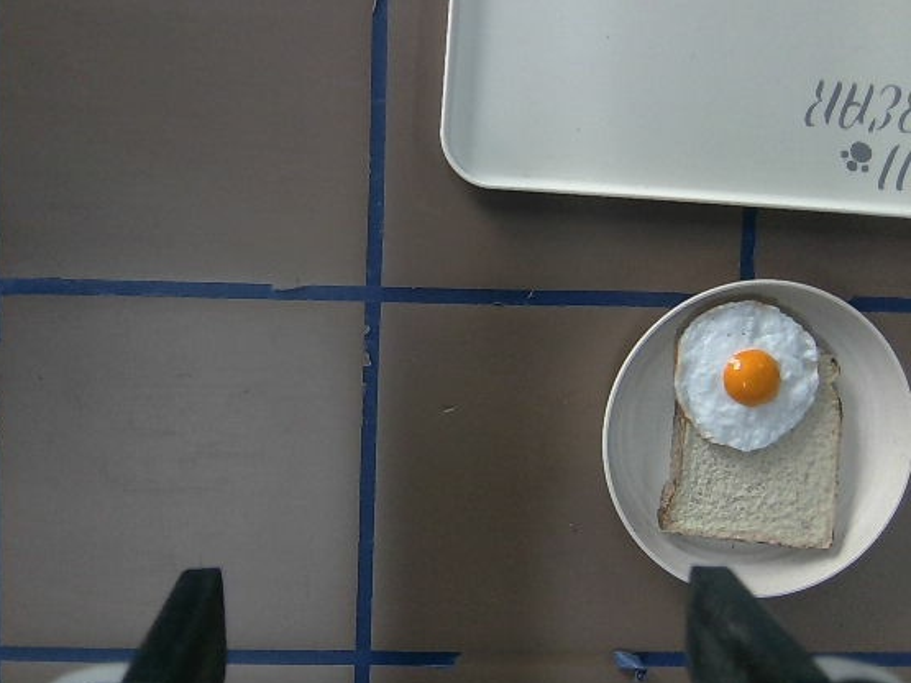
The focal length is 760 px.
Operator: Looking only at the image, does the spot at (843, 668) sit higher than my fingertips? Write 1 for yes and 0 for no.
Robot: 0
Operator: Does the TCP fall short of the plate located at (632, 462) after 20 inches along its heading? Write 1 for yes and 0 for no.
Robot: 0
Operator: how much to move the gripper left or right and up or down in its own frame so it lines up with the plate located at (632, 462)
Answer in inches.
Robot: 5.5 inches to the right, 2.8 inches down
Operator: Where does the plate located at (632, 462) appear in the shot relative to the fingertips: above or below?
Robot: above
